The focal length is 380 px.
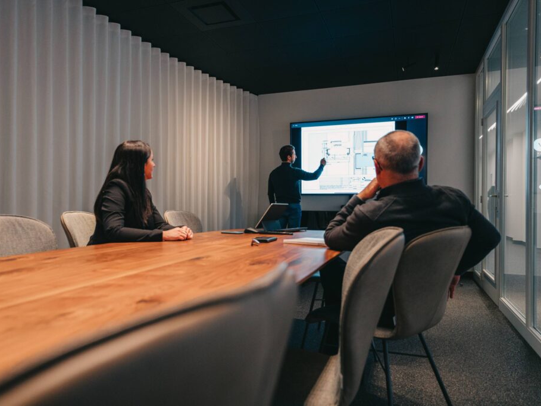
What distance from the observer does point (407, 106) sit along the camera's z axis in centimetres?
519

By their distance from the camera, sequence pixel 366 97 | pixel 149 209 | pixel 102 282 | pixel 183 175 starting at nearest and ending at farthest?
1. pixel 102 282
2. pixel 149 209
3. pixel 183 175
4. pixel 366 97

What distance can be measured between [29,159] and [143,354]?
125 inches

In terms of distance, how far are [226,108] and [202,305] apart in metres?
5.36

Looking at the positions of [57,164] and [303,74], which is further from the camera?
[303,74]

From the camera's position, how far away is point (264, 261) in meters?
1.37

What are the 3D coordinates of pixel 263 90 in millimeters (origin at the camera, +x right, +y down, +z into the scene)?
(-110, -1710, 5745)

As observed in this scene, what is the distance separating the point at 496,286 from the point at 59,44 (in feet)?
14.3

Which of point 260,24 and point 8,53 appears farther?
point 260,24

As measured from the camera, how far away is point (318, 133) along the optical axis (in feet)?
18.1

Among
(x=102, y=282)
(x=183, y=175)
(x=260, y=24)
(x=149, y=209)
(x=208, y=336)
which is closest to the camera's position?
(x=208, y=336)

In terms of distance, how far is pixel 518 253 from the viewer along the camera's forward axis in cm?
298

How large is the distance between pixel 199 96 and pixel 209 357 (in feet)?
16.0

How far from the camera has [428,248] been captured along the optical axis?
3.83 ft

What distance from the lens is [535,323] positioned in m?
2.46

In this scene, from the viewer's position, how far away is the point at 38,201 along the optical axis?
9.67 ft

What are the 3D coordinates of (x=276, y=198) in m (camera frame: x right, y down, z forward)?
(0.08, -0.06, 5.12)

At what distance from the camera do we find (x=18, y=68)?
9.10 feet

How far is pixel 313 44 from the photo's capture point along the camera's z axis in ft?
13.1

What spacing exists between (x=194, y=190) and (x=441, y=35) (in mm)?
3211

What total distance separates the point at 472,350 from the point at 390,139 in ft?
5.41

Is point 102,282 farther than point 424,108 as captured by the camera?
No

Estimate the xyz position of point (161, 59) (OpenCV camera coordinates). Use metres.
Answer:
(-1.22, -1.61, 4.21)
